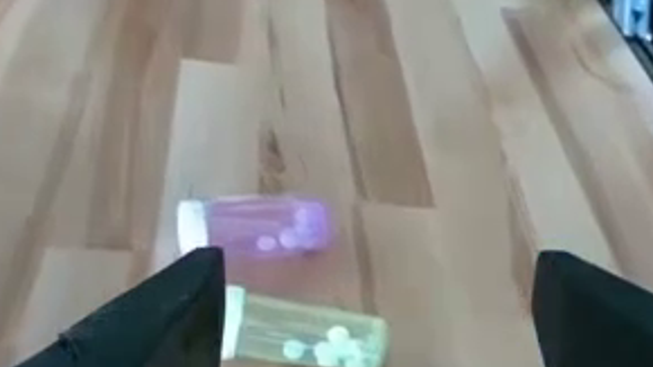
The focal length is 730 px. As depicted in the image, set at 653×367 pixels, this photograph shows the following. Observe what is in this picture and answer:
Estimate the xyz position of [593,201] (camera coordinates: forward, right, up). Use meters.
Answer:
(0.385, 0.141, -0.009)

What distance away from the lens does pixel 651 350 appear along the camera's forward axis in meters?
0.077

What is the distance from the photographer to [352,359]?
279 millimetres

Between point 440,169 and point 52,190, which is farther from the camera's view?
point 440,169

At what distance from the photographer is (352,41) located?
0.454 m

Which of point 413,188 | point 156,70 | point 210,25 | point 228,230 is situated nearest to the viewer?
point 228,230

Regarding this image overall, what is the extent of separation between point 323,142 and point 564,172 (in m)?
0.135

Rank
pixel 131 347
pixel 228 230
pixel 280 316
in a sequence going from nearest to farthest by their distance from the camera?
pixel 131 347
pixel 280 316
pixel 228 230

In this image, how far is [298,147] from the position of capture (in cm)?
37.2

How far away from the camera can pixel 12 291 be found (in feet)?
0.917

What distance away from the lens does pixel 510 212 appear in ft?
1.202

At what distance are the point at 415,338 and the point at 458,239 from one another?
0.065 meters

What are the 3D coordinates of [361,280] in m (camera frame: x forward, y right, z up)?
(0.316, 0.015, -0.041)

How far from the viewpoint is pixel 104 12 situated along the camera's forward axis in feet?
1.400

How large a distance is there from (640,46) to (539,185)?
208mm

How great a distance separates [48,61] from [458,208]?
227mm

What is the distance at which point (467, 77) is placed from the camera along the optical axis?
451 mm

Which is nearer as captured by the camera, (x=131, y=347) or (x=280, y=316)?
(x=131, y=347)

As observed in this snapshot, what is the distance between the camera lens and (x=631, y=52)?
51.4 centimetres

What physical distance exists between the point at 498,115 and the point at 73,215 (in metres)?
0.244

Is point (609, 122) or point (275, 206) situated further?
point (609, 122)

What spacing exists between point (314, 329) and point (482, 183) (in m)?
0.142

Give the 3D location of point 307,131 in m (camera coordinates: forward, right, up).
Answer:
(0.382, -0.010, 0.027)
